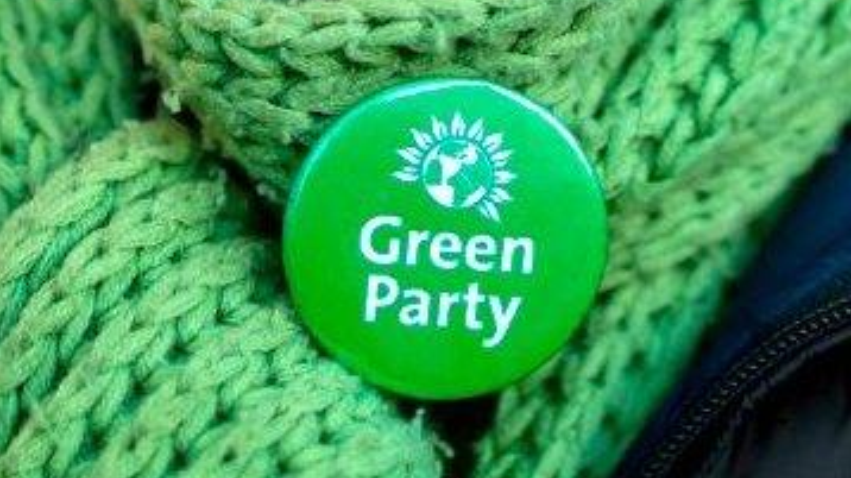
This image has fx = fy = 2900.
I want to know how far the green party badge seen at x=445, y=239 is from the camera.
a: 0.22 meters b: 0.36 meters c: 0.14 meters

b

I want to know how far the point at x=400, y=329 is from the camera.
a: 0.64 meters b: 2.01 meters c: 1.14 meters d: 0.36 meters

d

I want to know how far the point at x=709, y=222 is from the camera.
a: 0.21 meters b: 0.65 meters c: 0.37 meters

c

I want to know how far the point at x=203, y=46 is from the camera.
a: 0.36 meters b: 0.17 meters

a

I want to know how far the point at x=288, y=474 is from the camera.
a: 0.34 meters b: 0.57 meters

a

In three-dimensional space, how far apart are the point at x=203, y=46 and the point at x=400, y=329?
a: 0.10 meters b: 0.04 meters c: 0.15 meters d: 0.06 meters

b

